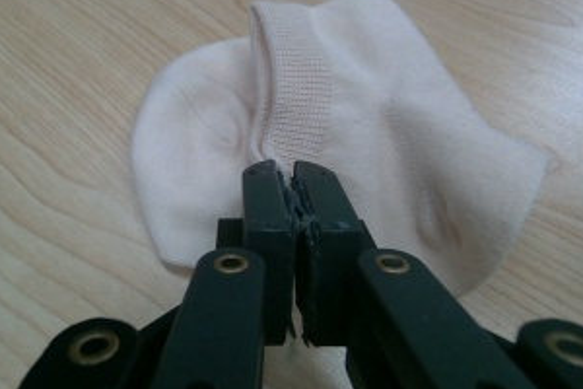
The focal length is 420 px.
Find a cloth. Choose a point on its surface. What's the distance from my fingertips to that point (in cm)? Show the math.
Where the fingertips would meet: pixel (285, 199), depth ≈ 11.2 cm
Cloth: pixel (331, 92), depth ≈ 11.7 cm
Ahead = object depth - fingertip depth = 11.7 - 11.2 = 0.5 cm
Right of the fingertips ≈ 1.3 cm
Down from the fingertips ≈ -2.9 cm
Straight-line distance = sqrt(ahead^2 + right^2 + down^2) = sqrt(0.5^2 + 1.3^2 + (-2.9)^2) = 3.2 cm
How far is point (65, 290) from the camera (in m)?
0.11
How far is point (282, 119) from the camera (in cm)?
11.7
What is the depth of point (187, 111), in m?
0.13
